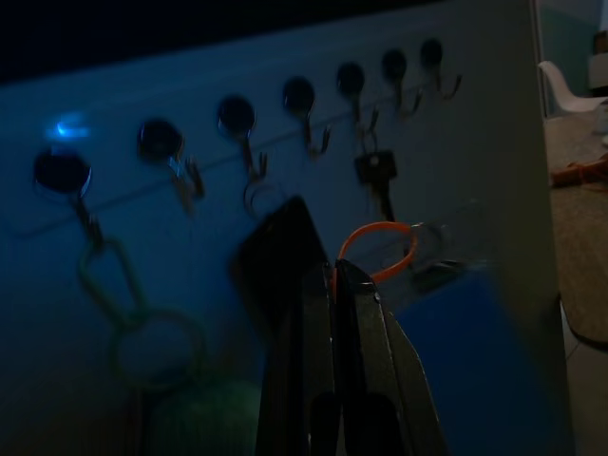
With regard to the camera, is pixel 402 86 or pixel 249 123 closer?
pixel 249 123

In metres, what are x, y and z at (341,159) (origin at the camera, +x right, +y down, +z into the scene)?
(0.021, -0.039, 0.212)

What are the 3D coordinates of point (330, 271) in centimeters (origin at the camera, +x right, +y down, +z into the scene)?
(0.7, 1.1, 10.5)

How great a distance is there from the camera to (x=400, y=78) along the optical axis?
9.21 inches

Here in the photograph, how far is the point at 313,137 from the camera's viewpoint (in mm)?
199

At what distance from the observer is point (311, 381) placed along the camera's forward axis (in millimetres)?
69

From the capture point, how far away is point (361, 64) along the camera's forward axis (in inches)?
8.50

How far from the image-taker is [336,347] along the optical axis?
8.1 cm

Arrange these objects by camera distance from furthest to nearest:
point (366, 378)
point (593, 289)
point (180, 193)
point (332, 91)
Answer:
1. point (593, 289)
2. point (332, 91)
3. point (180, 193)
4. point (366, 378)

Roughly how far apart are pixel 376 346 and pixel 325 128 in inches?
5.87

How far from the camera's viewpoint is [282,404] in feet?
0.23

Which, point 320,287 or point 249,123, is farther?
point 249,123

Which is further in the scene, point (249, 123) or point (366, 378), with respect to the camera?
point (249, 123)

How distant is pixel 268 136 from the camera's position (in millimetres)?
182

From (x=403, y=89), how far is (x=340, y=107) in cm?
5.3

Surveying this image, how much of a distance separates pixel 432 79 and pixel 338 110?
0.09 metres

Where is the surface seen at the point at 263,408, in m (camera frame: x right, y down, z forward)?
(-0.007, 0.033, 0.070)

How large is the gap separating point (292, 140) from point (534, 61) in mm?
261

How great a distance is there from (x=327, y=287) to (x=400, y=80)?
184 millimetres

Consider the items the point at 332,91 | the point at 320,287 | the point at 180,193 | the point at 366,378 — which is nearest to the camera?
the point at 366,378

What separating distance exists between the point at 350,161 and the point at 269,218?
0.208 feet

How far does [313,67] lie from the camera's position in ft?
0.65

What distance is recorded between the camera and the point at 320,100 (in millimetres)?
201
